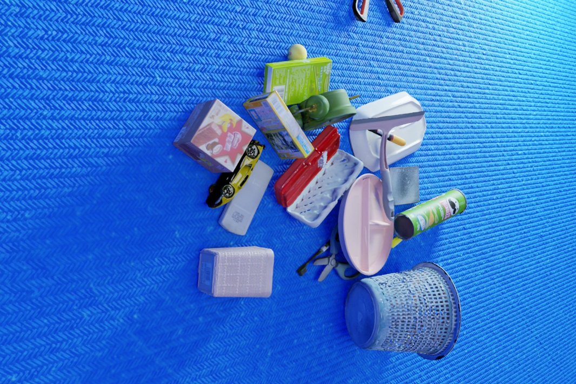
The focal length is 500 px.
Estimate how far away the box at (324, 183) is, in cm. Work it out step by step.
Edges: (339, 134), (277, 202)
Actual size ≈ 19.1 cm
Size in pixels = sqrt((339 - 277)^2 + (202 - 134)^2) = 92 px
Distance from the camera = focal length * actual size / size in pixels = 500 * 19.1 / 92 = 103.8 cm
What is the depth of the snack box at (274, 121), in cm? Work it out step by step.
Edges: (258, 95), (301, 158)
Actual size ≈ 14.9 cm
Size in pixels = sqrt((301 - 258)^2 + (158 - 95)^2) = 76 px
Distance from the camera = focal length * actual size / size in pixels = 500 * 14.9 / 76 = 98.0 cm
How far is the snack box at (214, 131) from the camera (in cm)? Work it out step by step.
Edges: (188, 117), (243, 154)
Actual size ≈ 11.7 cm
Size in pixels = sqrt((243 - 188)^2 + (154 - 117)^2) = 66 px
Distance from the camera = focal length * actual size / size in pixels = 500 * 11.7 / 66 = 88.6 cm
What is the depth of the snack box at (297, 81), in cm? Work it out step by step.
Edges: (263, 85), (329, 78)
Actual size ≈ 13.5 cm
Size in pixels = sqrt((329 - 263)^2 + (85 - 78)^2) = 66 px
Distance from the camera = focal length * actual size / size in pixels = 500 * 13.5 / 66 = 102.3 cm
